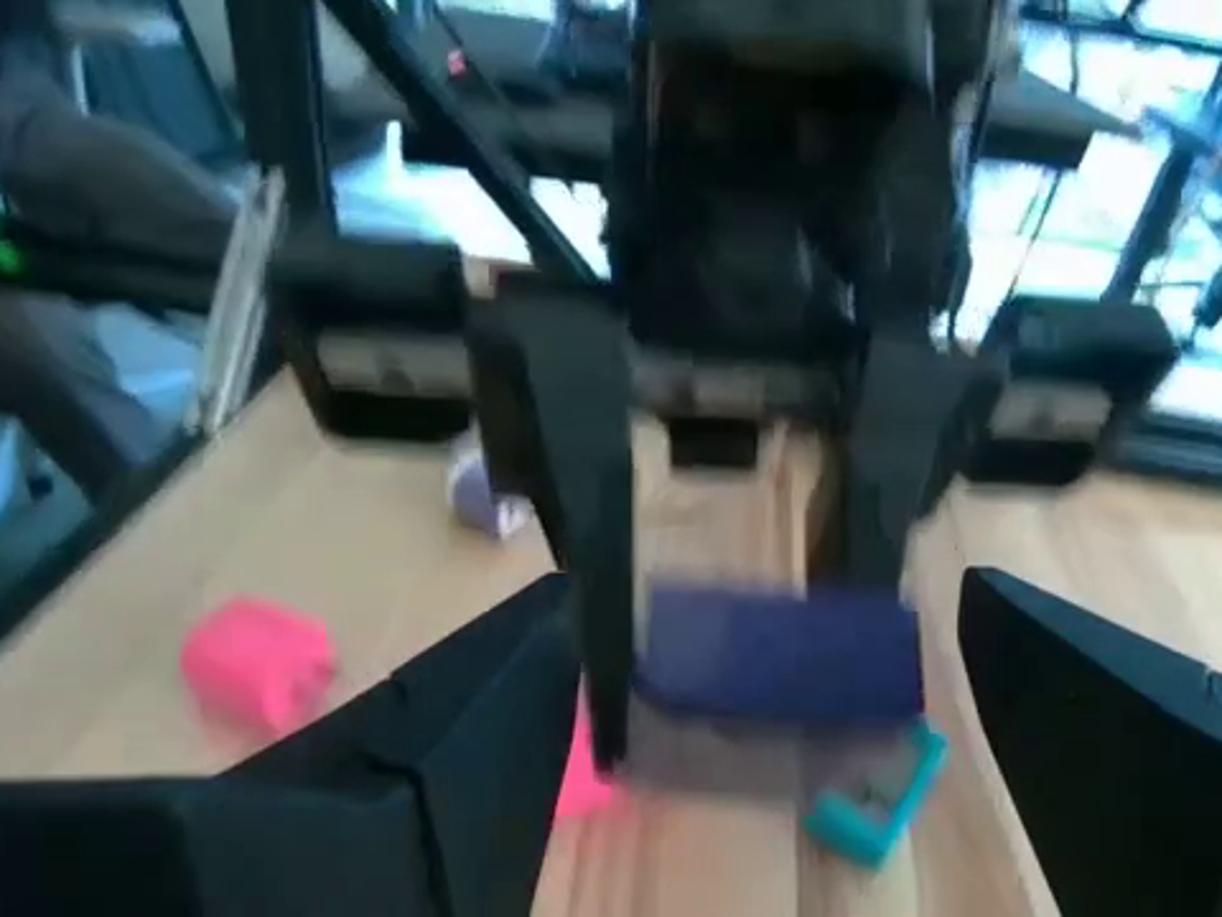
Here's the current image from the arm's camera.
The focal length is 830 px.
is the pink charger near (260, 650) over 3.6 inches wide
Nope
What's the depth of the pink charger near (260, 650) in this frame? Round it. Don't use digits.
Twelve inches
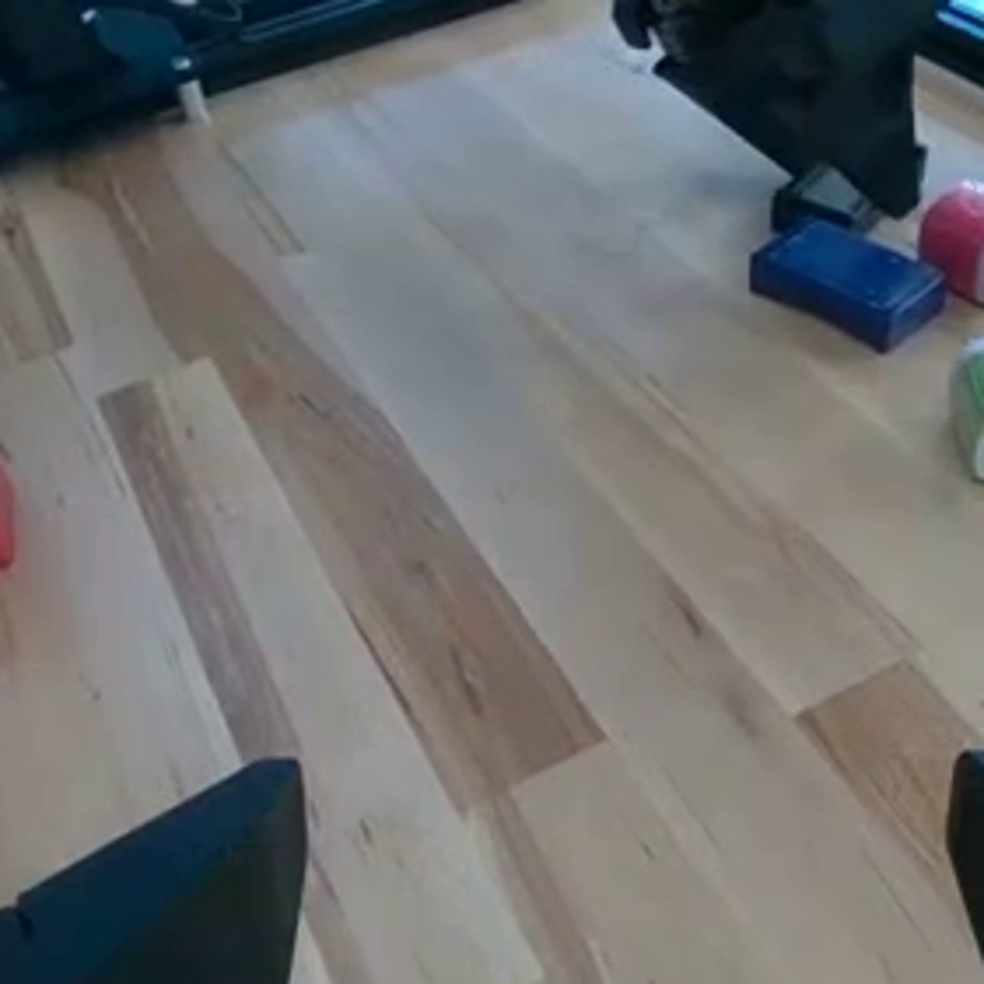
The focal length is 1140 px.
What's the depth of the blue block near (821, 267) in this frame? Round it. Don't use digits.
Sixteen inches
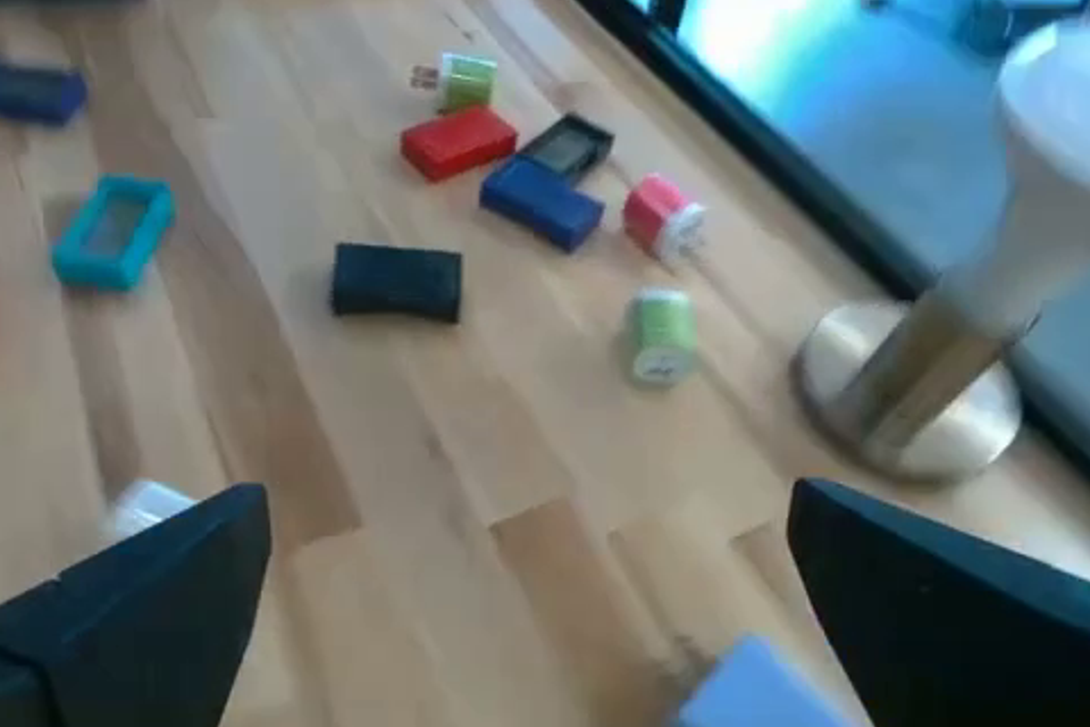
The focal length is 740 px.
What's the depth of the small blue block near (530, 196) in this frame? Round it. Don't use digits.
Sixteen inches
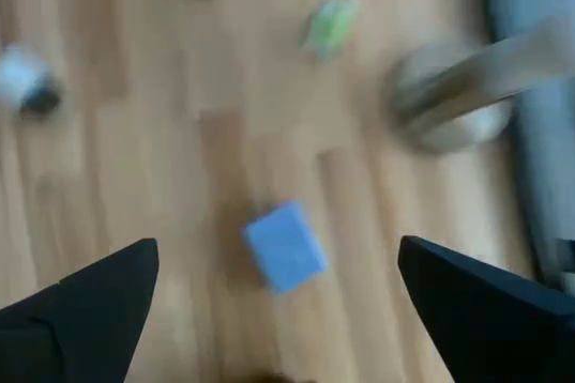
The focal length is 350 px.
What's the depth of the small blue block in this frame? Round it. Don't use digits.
Ten inches
